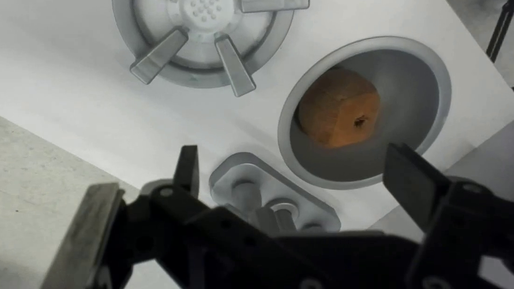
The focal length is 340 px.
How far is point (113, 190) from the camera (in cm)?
11.3
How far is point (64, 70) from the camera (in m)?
0.288
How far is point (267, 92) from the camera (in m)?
0.317
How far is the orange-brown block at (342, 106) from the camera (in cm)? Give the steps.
Physical size ~ 8.1 cm
Edge pixels: (317, 143), (363, 77)
Size in pixels = sqrt((363 - 317)**2 + (143 - 77)**2) = 80 px
Distance from the camera = focal length * physical size / size in pixels = 340 * 8.1 / 80 = 34.4 cm
